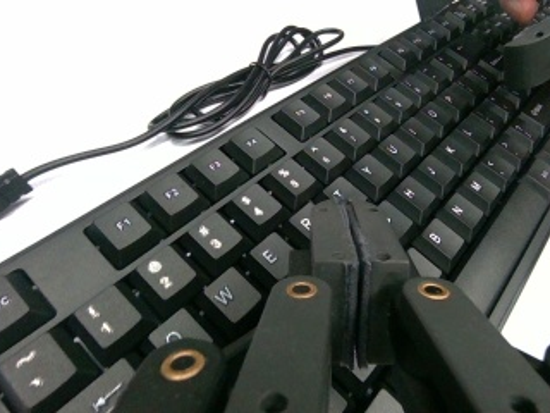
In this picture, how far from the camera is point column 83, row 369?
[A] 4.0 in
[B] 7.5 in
[A]
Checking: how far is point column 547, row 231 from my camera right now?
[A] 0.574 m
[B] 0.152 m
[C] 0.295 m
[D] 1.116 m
[B]
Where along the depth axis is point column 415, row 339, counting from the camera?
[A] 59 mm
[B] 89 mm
[A]
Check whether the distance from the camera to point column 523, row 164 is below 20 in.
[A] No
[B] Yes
[B]
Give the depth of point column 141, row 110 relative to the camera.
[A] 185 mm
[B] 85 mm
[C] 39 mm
[A]
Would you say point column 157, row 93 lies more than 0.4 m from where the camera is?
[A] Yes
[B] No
[B]
